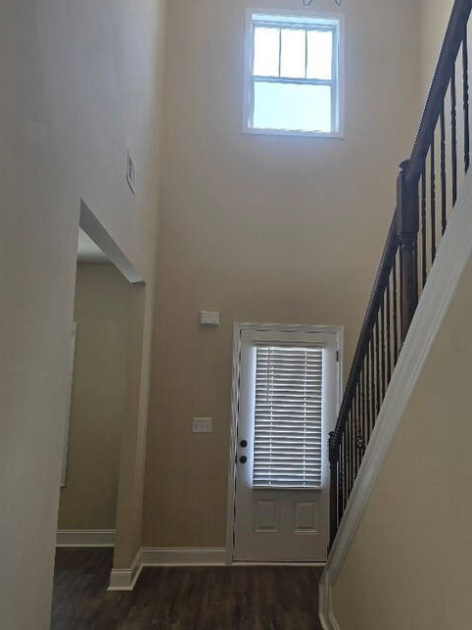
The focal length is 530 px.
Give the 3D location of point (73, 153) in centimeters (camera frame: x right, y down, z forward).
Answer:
(-73, -73, 241)

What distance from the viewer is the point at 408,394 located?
2115mm

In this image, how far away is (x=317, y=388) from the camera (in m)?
5.00

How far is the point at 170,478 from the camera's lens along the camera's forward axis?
486 centimetres

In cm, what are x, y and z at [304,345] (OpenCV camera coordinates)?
(65, 29, 505)

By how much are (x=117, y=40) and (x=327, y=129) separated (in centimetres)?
276

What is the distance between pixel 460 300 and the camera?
1.68 m

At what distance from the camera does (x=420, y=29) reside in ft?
18.0

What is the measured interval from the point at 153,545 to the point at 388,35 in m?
5.54

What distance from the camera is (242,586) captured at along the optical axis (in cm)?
422

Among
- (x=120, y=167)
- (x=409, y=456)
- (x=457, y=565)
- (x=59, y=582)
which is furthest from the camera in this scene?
(x=59, y=582)

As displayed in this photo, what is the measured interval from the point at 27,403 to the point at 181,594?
8.96ft

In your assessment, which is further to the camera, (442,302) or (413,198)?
(413,198)

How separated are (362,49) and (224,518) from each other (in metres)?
4.86

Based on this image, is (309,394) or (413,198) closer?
(413,198)

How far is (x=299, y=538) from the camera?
482cm

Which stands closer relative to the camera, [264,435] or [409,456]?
[409,456]

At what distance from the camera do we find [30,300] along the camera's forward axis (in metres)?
2.00

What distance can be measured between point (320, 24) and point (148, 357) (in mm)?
3921

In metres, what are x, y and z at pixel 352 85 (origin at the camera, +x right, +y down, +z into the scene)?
(1.19, -2.36, 5.41)

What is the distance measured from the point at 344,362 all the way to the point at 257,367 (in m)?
0.82

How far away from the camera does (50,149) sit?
2.10 meters

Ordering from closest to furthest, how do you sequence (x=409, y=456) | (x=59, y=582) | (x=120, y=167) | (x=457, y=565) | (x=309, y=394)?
(x=457, y=565)
(x=409, y=456)
(x=120, y=167)
(x=59, y=582)
(x=309, y=394)
